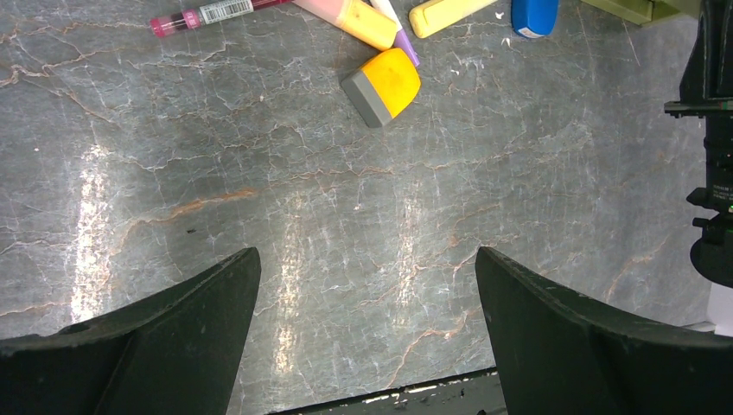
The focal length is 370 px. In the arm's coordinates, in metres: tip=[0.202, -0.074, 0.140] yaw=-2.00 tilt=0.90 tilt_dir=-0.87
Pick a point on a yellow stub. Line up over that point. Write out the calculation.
Yellow stub: at (390, 71)
Going straight down, the gripper lands at: (278, 218)
Gap right in the image ~ 0.079 m
Gap up in the image ~ 0.106 m
Image right, in the arm's axes = (cos(yaw), sin(yaw)) = (cos(-2.00), sin(-2.00)) = (-0.416, -0.909)
Image up, in the arm's axes = (-sin(yaw), cos(yaw)) = (0.909, -0.416)
Move = gap right * image right + gap up * image up = 0.079 * (-0.416, -0.909) + 0.106 * (0.909, -0.416) = (0.063, -0.116) m
Target = tip + move = (0.202, -0.074) + (0.063, -0.116) = (0.265, -0.190) m
Distance to move = sqrt(0.063**2 + (-0.116)**2) = 0.132 m
Already lined up (within 0.02 m)? 0.132 >= 0.02, so no
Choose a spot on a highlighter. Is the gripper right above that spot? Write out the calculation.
Highlighter: at (360, 21)
Going straight down, the gripper lands at: (278, 218)
Gap right in the image ~ 0.055 m
Gap up in the image ~ 0.139 m
Image right, in the arm's axes = (cos(yaw), sin(yaw)) = (cos(-2.00), sin(-2.00)) = (-0.416, -0.909)
Image up, in the arm's axes = (-sin(yaw), cos(yaw)) = (0.909, -0.416)
Move = gap right * image right + gap up * image up = 0.055 * (-0.416, -0.909) + 0.139 * (0.909, -0.416) = (0.103, -0.108) m
Target = tip + move = (0.202, -0.074) + (0.103, -0.108) = (0.305, -0.182) m
Distance to move = sqrt(0.103**2 + (-0.108)**2) = 0.149 m
Lined up (within 0.02 m)? 0.149 >= 0.02, so no
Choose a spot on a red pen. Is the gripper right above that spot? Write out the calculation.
Red pen: at (194, 17)
Going straight down, the gripper lands at: (278, 218)
Gap right in the image ~ -0.050 m
Gap up in the image ~ 0.123 m
Image right, in the arm's axes = (cos(yaw), sin(yaw)) = (cos(-2.00), sin(-2.00)) = (-0.416, -0.909)
Image up, in the arm's axes = (-sin(yaw), cos(yaw)) = (0.909, -0.416)
Move = gap right * image right + gap up * image up = -0.050 * (-0.416, -0.909) + 0.123 * (0.909, -0.416) = (0.133, -0.006) m
Target = tip + move = (0.202, -0.074) + (0.133, -0.006) = (0.335, -0.080) m
Distance to move = sqrt(0.133**2 + (-0.006)**2) = 0.133 m
Lined up (within 0.02 m)? 0.133 >= 0.02, so no
